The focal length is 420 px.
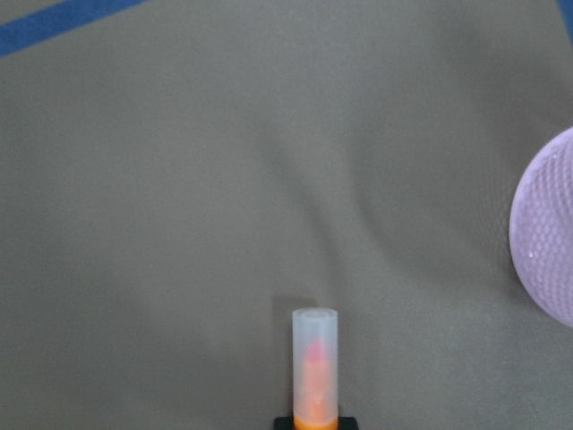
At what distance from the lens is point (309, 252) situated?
15.6cm

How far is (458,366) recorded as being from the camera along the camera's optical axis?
16.2 centimetres

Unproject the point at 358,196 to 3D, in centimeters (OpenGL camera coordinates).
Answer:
(2.7, 0.8, -15.6)

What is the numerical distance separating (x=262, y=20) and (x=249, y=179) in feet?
0.190

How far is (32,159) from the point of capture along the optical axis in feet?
0.484

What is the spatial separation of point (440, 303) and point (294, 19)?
12.0 cm

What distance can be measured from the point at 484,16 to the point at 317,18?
0.064 m

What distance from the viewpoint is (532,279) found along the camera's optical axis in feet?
0.505

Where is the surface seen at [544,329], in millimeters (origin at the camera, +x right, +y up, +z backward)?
(102, -45, -164)

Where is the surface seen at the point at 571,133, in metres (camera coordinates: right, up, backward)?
(0.109, 0.032, -0.158)

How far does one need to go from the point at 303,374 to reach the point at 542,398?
0.102 metres

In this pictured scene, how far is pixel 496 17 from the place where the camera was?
0.157 metres

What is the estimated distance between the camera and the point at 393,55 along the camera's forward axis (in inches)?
6.11

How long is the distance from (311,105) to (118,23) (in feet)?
0.244

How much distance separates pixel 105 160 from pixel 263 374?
0.098 metres

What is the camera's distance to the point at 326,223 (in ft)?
0.512

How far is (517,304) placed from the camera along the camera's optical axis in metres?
0.163

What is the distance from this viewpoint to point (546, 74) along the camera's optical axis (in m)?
0.160
